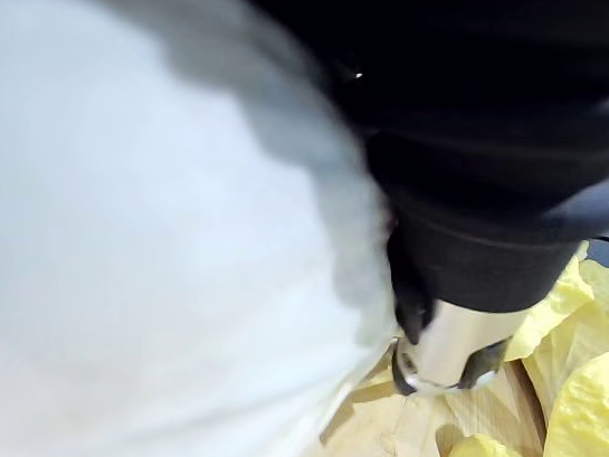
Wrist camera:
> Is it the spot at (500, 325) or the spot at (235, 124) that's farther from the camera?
the spot at (500, 325)
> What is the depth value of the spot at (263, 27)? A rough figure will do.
around 0.07 m
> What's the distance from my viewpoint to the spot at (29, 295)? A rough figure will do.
around 0.07 m
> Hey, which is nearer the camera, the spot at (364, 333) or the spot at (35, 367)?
the spot at (35, 367)
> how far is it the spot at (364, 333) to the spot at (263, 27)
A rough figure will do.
around 0.08 m
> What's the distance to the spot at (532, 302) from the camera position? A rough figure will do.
around 0.08 m
